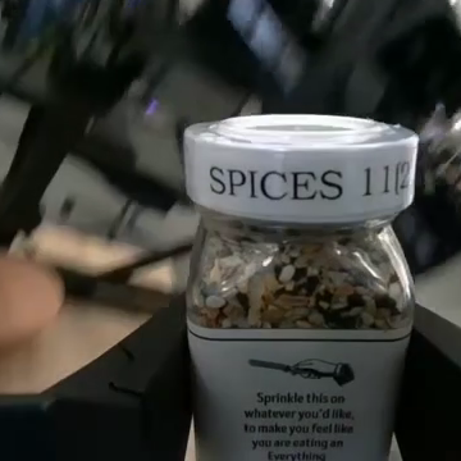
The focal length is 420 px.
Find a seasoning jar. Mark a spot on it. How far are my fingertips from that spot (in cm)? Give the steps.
Where the fingertips would meet: pixel (282, 307), depth ~ 11.0 cm
Seasoning jar: pixel (301, 178), depth ~ 6.5 cm
Ahead = object depth - fingertip depth = 6.5 - 11.0 = -4.5 cm
Right of the fingertips ~ -0.1 cm
Down from the fingertips ~ -2.8 cm
Total distance = sqrt(ahead**2 + right**2 + down**2) = sqrt((-4.5)**2 + (-0.1)**2 + (-2.8)**2) = 5.3 cm
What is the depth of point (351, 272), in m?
0.070
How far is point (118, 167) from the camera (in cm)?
112.7
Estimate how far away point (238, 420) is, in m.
0.079
